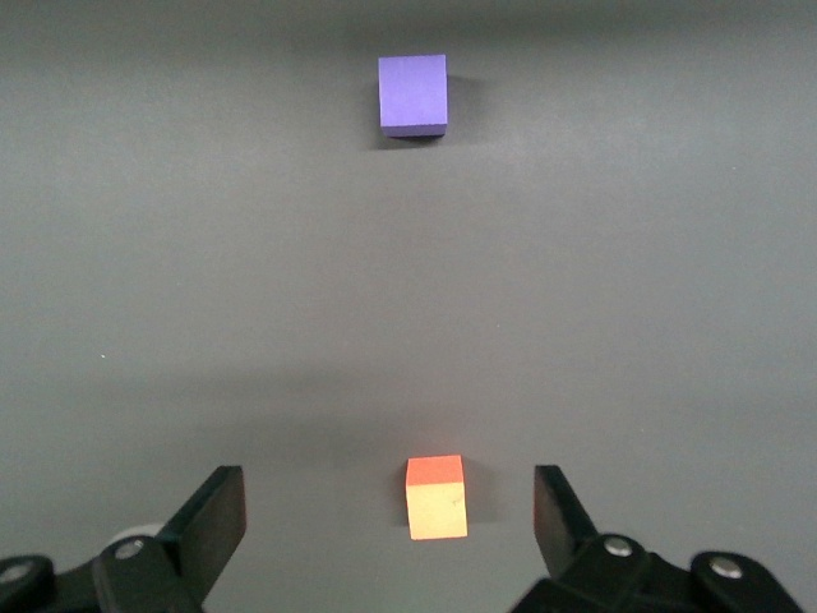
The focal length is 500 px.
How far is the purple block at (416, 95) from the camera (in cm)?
45.5
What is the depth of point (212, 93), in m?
0.505
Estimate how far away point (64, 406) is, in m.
0.572
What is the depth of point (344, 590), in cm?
60.0
